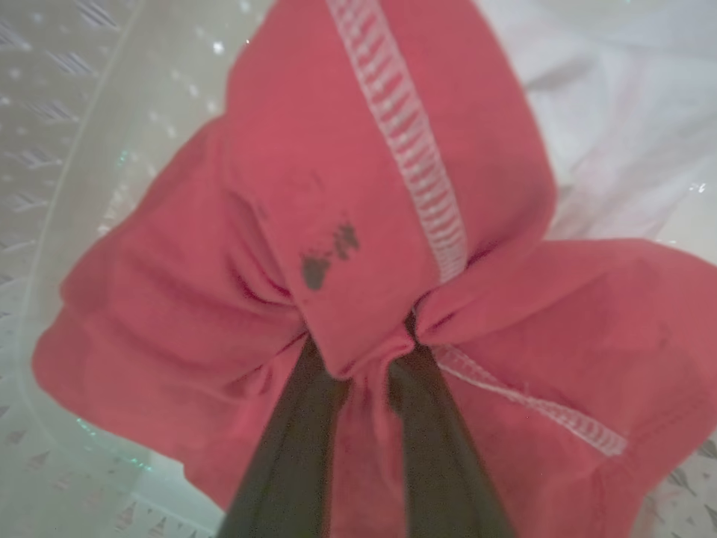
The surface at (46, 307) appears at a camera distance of 112 mm.
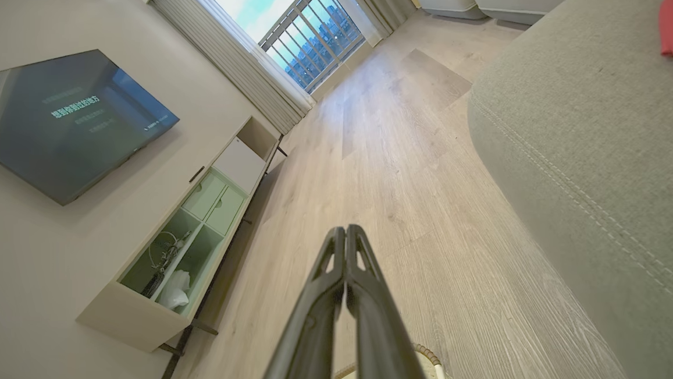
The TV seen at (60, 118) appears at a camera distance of 1654 mm.
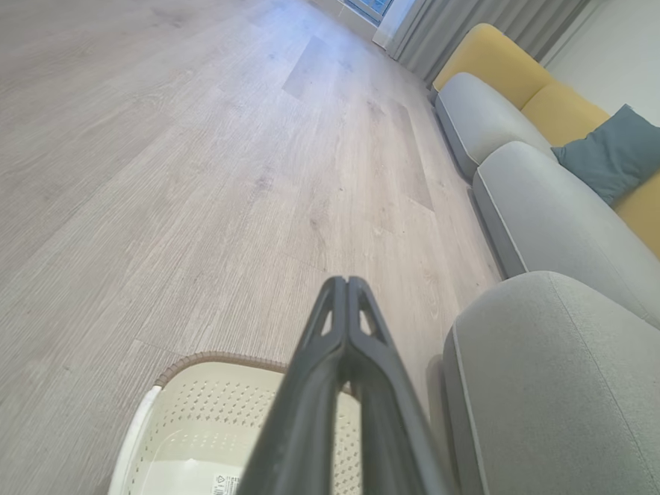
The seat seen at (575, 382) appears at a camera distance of 477 mm.
